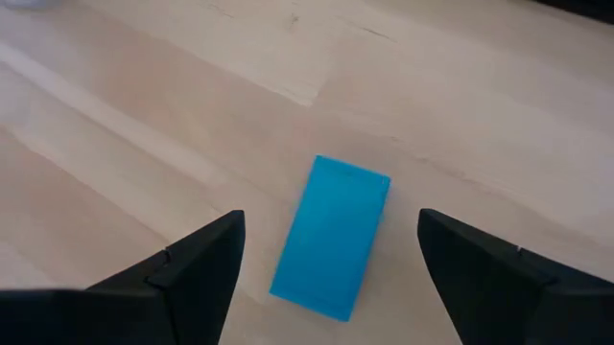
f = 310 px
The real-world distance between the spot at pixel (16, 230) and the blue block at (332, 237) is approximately 17.4 cm.
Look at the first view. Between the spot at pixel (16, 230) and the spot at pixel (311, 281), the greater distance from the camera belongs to the spot at pixel (16, 230).
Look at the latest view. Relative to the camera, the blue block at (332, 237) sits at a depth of 12.9 cm.
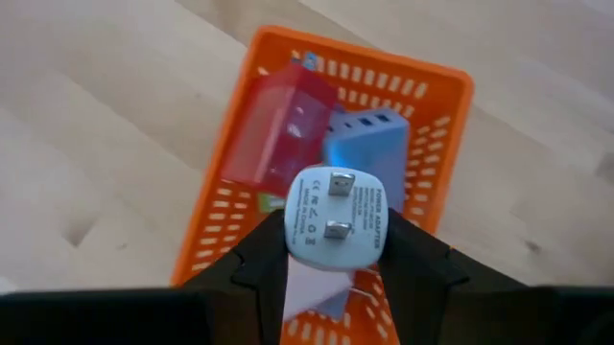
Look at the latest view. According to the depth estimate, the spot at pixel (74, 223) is 22.1 cm from the camera.
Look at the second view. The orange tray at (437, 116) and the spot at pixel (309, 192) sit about 11.1 cm from each other.
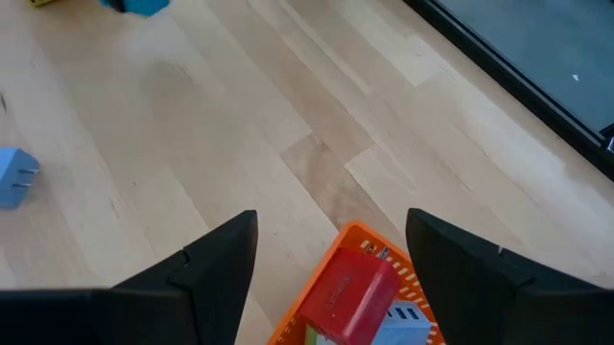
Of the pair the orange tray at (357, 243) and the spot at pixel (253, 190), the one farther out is the spot at pixel (253, 190).
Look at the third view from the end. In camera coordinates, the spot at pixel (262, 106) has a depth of 16.3 cm.
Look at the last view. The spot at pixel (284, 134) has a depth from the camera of 32.4 cm.
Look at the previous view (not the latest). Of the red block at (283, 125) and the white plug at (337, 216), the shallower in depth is the white plug.
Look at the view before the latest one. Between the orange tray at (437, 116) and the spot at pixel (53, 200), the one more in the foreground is the orange tray at (437, 116).
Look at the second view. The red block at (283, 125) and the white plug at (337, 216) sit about 5.9 cm from each other.
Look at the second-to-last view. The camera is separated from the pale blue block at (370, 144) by 15.2 cm.
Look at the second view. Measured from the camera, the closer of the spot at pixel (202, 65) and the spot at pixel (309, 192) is the spot at pixel (309, 192).
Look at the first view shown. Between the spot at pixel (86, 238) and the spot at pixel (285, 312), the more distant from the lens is the spot at pixel (86, 238).
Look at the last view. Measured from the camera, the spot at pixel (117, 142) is 30.0 cm away.
